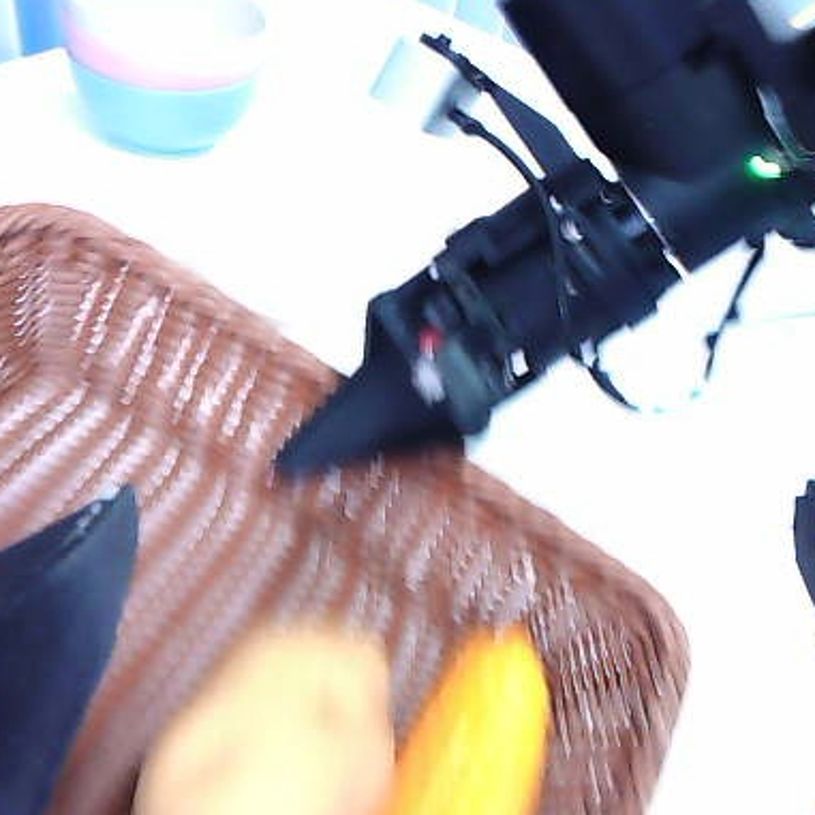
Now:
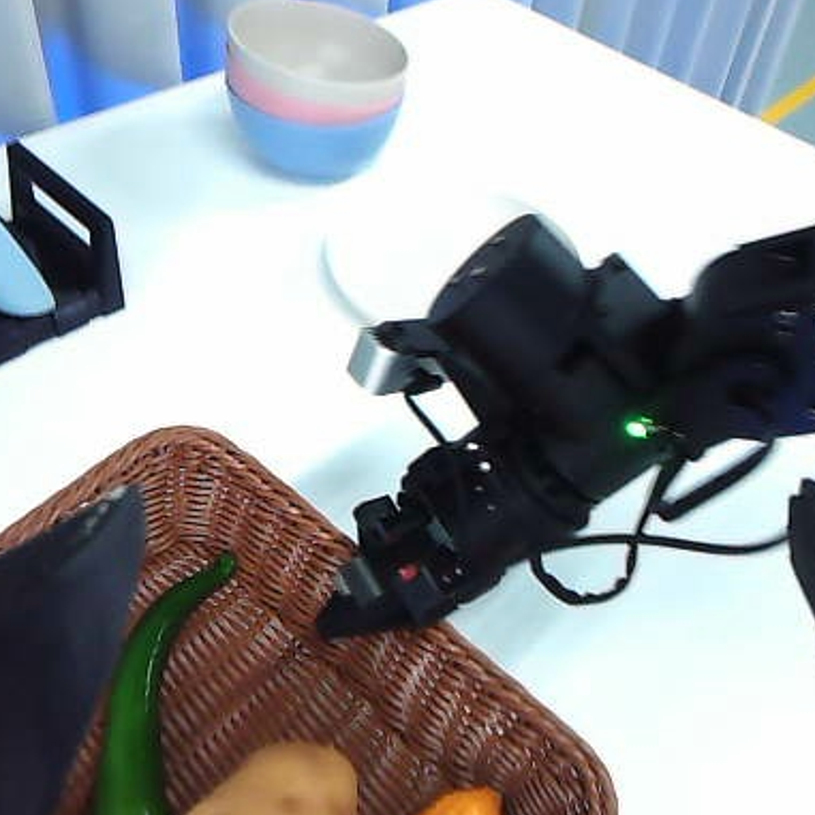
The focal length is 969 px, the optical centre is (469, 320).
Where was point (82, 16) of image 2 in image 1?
out of view
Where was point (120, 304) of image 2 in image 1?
out of view
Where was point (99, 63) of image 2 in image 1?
out of view
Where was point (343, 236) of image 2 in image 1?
[203, 209]
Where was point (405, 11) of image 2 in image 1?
out of view
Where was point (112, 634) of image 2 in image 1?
on the gripper
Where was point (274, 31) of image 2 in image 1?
out of view
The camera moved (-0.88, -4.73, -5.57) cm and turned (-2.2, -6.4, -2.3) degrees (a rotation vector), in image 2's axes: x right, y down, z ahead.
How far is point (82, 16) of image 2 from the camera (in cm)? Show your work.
In image 1: out of view, so can't triangulate
Depth ≈ 85.8 cm
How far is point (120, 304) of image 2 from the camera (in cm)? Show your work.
In image 1: out of view, so can't triangulate
Depth ≈ 69.1 cm
